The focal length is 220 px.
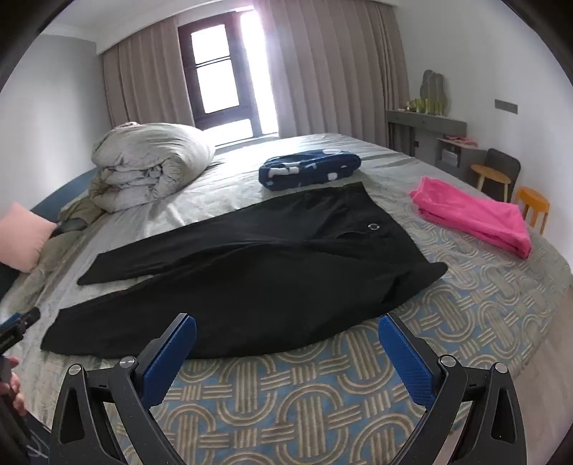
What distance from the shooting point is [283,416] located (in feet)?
0.512

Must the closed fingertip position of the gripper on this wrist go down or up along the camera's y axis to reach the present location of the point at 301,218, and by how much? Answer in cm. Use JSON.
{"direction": "up", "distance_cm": 9.8}

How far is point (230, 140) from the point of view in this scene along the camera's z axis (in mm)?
2292

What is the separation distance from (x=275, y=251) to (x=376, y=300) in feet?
0.562

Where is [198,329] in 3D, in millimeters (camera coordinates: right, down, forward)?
(-111, 99, 249)

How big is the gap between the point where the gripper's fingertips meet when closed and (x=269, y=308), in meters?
0.134

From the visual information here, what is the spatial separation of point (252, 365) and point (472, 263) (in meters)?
0.348

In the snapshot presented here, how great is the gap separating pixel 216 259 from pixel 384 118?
2.643m

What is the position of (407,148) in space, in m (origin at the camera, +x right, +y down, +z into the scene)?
(1.515, -1.293, 2.295)

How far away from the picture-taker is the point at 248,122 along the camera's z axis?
219.9 centimetres

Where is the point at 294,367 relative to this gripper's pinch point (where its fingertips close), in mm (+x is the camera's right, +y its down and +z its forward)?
(6, 80, 69)

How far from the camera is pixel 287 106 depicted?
194.5 centimetres

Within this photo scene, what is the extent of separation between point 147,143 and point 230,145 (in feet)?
5.433

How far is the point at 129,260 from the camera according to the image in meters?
0.460

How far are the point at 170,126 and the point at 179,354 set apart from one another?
118.8 cm

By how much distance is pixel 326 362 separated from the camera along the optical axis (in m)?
0.198

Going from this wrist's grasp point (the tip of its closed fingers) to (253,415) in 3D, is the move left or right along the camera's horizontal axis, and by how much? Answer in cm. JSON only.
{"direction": "left", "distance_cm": 3.2}

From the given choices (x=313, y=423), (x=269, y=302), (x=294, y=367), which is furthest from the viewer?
(x=269, y=302)

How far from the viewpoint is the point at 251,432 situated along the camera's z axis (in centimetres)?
14.5

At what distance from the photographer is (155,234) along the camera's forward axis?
0.562 metres

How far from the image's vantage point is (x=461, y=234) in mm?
319

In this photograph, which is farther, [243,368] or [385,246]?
[385,246]

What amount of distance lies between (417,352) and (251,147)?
1580mm

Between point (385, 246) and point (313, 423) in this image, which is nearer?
point (313, 423)

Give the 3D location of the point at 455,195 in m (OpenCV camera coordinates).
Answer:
(0.384, -0.126, 0.390)

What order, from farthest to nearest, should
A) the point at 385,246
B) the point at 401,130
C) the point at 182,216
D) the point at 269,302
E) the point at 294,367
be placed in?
the point at 401,130 → the point at 182,216 → the point at 385,246 → the point at 269,302 → the point at 294,367

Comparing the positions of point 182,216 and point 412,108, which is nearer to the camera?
point 182,216
